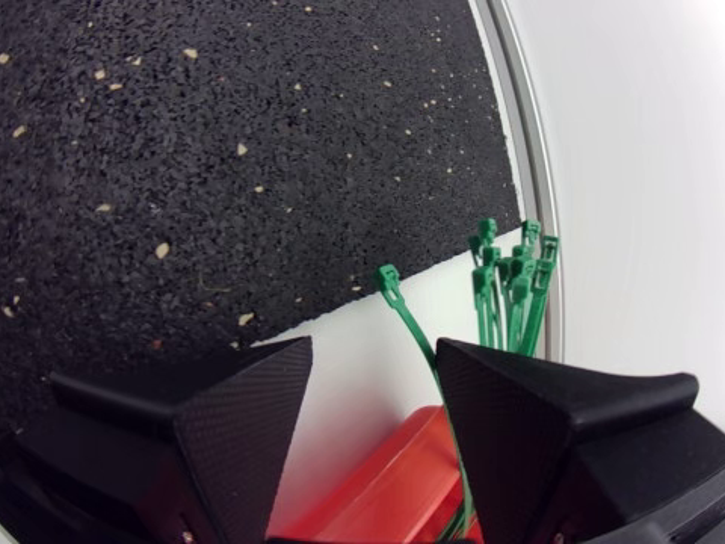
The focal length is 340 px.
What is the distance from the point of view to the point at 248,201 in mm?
117

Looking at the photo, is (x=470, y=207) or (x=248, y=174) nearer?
(x=248, y=174)

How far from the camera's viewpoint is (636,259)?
352mm

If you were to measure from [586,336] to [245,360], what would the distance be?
0.499 meters

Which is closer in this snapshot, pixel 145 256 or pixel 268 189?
pixel 145 256

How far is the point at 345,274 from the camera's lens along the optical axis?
15.3 centimetres

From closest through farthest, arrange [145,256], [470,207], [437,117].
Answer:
[145,256]
[437,117]
[470,207]

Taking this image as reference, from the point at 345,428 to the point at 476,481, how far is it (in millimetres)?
92

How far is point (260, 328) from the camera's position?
0.121 m

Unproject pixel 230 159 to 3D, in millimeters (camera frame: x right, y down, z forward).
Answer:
(-47, -39, 111)

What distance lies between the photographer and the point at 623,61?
0.287 m

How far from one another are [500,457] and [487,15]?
0.505m

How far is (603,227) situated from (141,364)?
0.493m

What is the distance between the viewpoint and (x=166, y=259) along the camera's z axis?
0.096m

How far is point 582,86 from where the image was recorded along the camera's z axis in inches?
13.38

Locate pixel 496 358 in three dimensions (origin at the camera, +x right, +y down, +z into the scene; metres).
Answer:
(0.035, 0.024, 0.085)

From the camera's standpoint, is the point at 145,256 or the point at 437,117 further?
the point at 437,117

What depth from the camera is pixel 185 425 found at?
0.160 feet

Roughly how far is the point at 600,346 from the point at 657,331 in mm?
94

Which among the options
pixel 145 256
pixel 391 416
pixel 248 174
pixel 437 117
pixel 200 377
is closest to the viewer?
pixel 200 377

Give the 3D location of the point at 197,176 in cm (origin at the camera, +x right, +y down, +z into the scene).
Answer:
(-5.6, -3.1, 10.2)

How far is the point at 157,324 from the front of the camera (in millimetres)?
93

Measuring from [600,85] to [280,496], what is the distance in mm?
530
